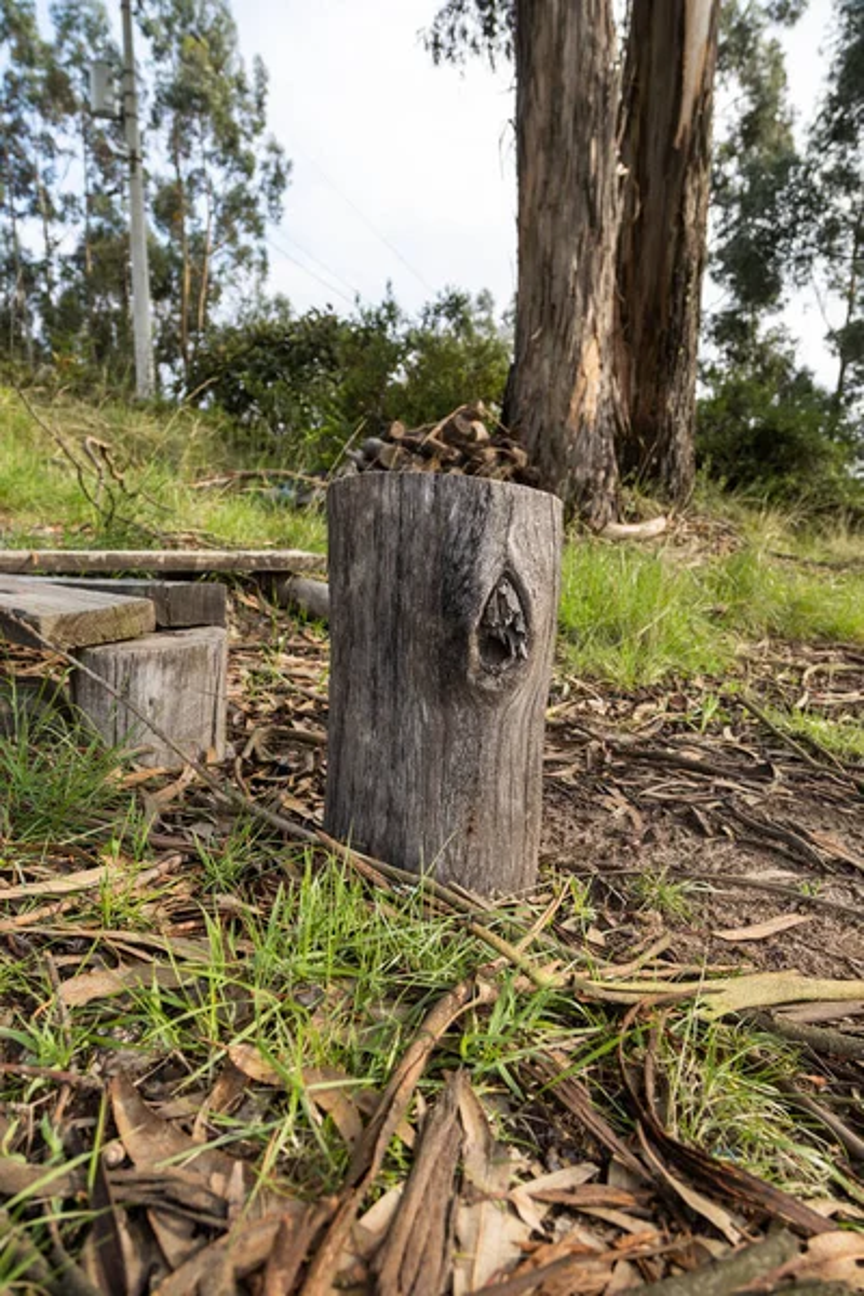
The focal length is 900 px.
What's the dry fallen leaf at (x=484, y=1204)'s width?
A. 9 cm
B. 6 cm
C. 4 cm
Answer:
C
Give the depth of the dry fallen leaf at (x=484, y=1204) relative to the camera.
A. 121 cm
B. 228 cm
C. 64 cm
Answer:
C
